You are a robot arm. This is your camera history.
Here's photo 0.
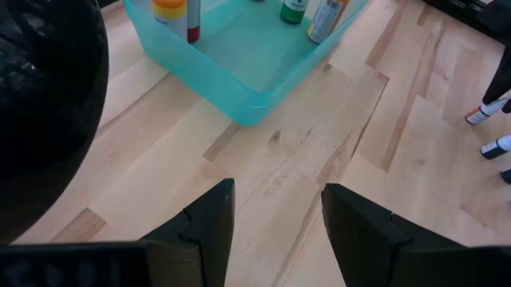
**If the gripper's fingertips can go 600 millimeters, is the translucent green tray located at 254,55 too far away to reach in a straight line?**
No.

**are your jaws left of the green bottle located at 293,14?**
Yes.

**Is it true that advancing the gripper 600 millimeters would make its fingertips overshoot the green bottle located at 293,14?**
Yes.

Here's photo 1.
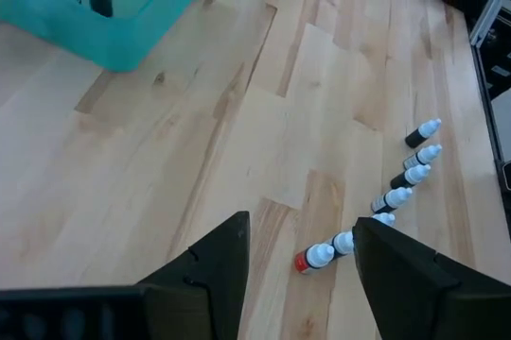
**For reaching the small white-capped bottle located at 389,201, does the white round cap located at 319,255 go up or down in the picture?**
Up.

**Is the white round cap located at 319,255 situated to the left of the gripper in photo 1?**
No.

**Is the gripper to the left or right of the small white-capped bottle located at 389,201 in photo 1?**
Left.

